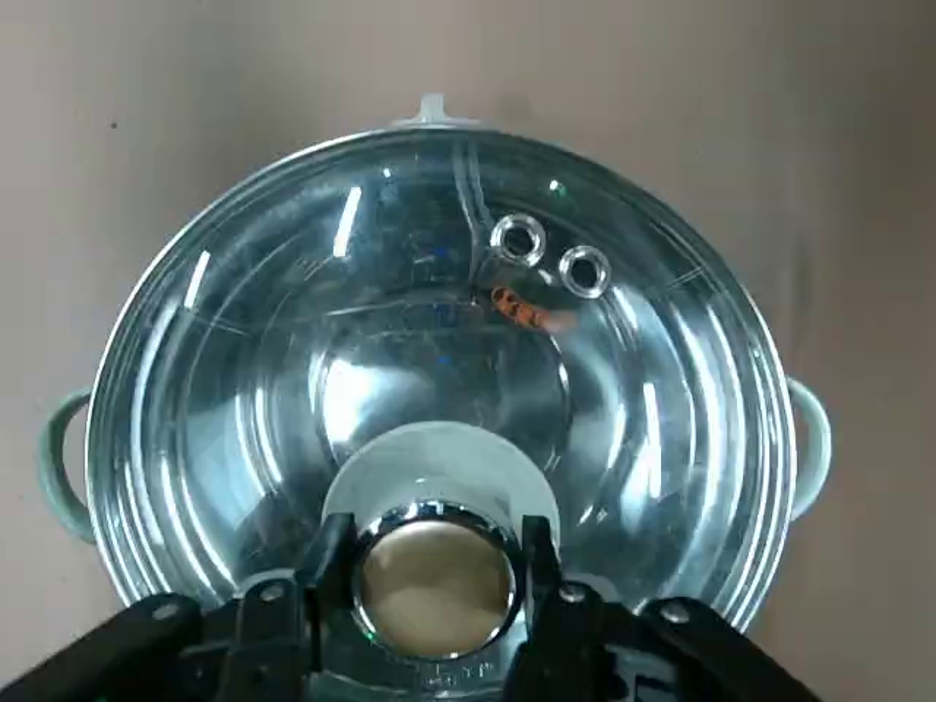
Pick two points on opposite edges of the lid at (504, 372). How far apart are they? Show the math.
Physical size: about 24.0 cm
Endpoints: (106, 355), (783, 385)
Apparent size = sqrt((783 - 106)^2 + (385 - 355)^2) = 678 px
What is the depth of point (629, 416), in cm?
27.5
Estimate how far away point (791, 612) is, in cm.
36.7
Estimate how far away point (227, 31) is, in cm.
30.1
